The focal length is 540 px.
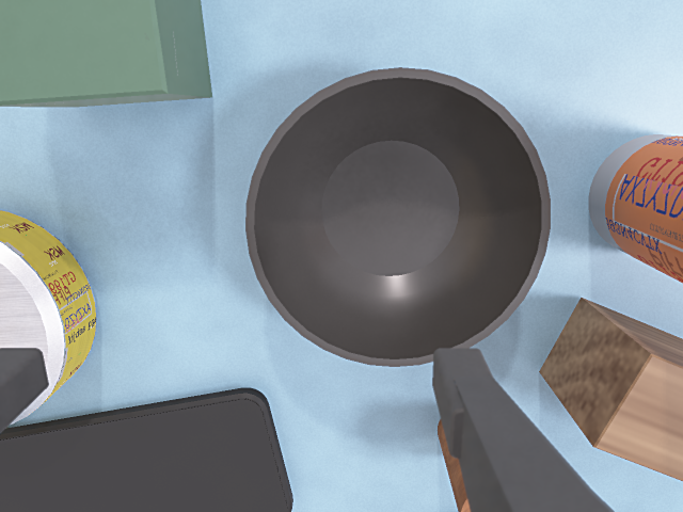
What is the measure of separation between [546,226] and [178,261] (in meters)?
0.145

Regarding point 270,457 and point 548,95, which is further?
point 270,457

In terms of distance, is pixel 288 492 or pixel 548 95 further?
pixel 288 492

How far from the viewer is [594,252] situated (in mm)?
221

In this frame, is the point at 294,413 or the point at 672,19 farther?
the point at 294,413

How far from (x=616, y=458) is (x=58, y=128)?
280mm

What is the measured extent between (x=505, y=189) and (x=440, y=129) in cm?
3.2

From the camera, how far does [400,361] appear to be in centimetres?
19.5

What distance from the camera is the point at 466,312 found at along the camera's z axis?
203 millimetres

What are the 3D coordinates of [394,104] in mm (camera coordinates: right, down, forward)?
(19, -54, 191)

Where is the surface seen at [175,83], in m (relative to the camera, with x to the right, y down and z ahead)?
(-0.050, -0.052, 0.163)

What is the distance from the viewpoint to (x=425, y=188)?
0.693ft

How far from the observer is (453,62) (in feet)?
0.665

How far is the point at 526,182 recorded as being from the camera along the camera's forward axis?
0.185m

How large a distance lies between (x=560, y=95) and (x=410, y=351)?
0.371 ft

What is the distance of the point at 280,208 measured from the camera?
19.9cm

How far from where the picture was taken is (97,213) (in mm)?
220

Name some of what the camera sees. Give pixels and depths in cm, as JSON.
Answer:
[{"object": "block", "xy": [101, 52], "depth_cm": 15.2}, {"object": "phone", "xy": [149, 459], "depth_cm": 24.1}, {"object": "bowl", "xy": [397, 217], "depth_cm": 21.4}]
